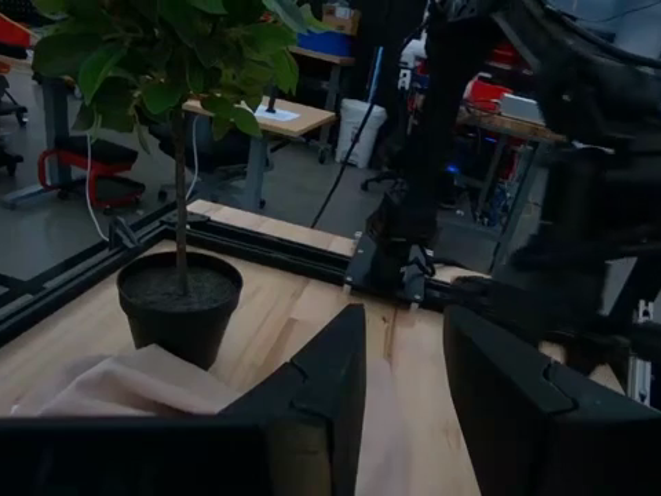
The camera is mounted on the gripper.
* **real distance point x=134, y=182 to point x=490, y=239:** 2.3 metres
* **point x=33, y=130 depth from viewpoint:** 3.6 metres
* **point x=134, y=182 depth value:** 2.8 metres
